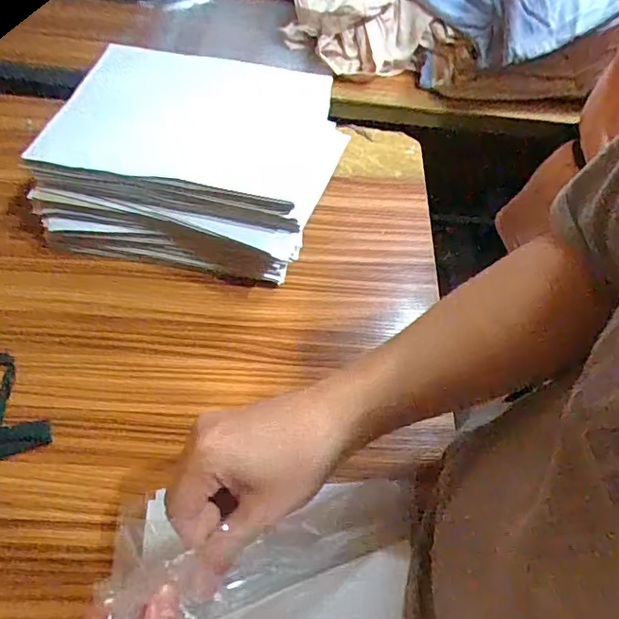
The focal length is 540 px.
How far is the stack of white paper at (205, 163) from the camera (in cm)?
58.7
